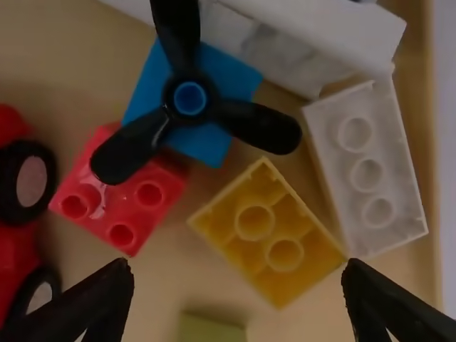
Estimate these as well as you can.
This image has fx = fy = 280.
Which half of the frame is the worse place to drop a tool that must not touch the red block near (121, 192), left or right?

left

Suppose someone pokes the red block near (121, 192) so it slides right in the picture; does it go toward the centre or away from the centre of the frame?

toward the centre

